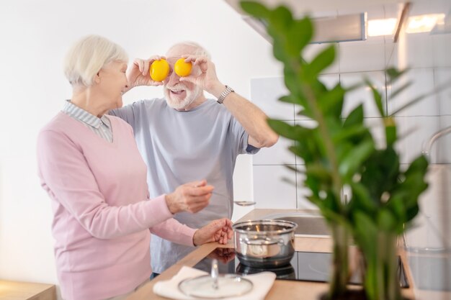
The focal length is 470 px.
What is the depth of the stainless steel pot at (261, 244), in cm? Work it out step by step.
Edges: (234, 244), (294, 244)
Actual span ≈ 15.0 cm
Span in the image = 294 - 234 = 60 px
Depth = focal length · actual span / span in the image = 470 · 15.0 / 60 = 117.5 cm
